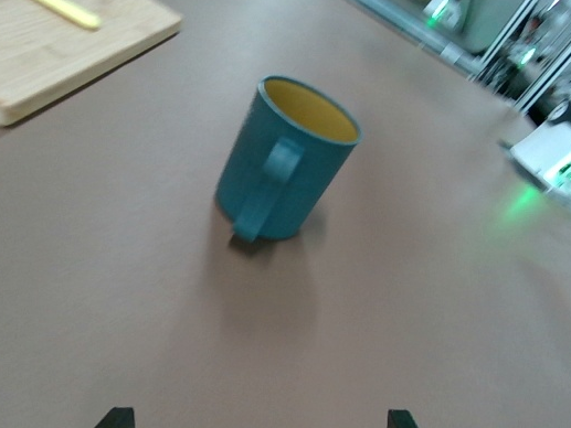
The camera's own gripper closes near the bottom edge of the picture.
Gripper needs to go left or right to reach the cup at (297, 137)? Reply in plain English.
Right, judging by the image.
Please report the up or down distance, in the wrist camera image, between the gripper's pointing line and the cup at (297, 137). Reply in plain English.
I'd say 0.13 meters up.
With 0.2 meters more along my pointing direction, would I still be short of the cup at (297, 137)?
no
